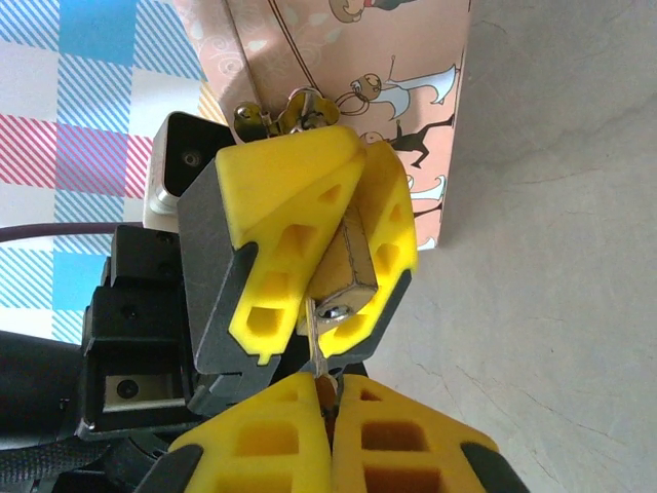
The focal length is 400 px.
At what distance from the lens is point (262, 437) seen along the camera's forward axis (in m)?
0.07

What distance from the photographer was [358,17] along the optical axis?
11.8 centimetres

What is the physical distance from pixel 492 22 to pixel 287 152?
174 mm

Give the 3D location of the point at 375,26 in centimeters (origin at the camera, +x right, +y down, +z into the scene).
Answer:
(1.5, -6.6, 12.0)

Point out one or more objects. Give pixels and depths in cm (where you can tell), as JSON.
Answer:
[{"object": "pink tin", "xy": [339, 46], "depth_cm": 12.5}, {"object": "round keyhole", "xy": [336, 311], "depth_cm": 10.6}, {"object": "thin metal key", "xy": [316, 344]}, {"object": "small brass padlock", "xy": [354, 269], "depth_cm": 9.8}]

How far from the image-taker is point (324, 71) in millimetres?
131

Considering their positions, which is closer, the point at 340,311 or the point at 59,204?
the point at 340,311

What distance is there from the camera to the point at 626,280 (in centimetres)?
13.1

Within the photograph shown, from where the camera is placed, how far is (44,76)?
20.11 inches

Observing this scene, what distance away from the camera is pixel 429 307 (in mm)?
243

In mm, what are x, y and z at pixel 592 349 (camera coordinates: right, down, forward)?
(94, 36, 140)

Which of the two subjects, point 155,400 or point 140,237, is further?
point 140,237

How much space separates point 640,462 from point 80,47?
0.65 m

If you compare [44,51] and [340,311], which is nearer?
[340,311]

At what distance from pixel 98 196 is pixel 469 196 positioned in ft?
1.71

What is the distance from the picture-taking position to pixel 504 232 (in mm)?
188

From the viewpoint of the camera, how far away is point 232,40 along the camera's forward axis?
127 mm

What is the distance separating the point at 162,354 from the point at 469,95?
0.664 feet
